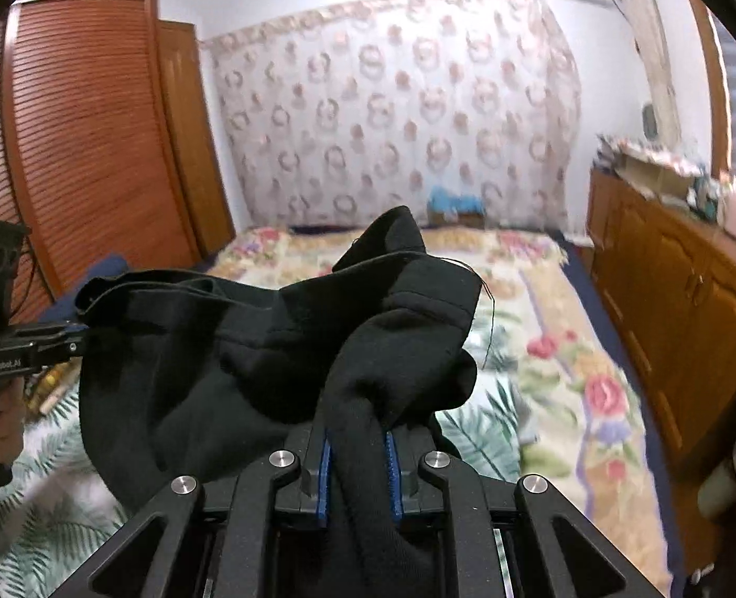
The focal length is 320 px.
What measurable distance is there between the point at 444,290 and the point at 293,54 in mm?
2115

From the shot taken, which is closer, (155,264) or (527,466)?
(527,466)

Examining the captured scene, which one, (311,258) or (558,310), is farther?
(311,258)

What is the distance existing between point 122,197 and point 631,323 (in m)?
2.195

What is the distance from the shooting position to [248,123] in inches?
71.35

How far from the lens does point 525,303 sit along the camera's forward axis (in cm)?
82.6

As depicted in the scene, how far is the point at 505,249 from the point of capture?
1.113m

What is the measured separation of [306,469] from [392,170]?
194.7cm

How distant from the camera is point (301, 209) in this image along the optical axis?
6.833ft

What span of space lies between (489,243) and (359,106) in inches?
45.75

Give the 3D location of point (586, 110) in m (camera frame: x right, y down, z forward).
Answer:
(1.273, -1.104, 1.307)

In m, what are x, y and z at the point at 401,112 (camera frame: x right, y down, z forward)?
(0.202, -1.077, 1.634)

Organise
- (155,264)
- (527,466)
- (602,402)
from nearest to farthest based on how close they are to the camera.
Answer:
(527,466) < (602,402) < (155,264)

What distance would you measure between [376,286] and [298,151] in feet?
6.691

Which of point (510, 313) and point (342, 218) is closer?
point (510, 313)

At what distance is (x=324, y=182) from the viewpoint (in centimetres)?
195.2

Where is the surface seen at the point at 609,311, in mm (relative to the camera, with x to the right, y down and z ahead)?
(1321, 52, 1397)

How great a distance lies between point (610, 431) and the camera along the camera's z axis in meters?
0.439

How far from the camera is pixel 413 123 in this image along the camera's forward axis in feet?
5.440

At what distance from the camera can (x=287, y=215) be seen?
212.3 cm

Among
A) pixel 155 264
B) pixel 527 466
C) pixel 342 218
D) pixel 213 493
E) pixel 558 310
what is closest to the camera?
pixel 213 493

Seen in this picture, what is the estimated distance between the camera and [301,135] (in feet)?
5.949

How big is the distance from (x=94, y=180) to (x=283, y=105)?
4.364 ft
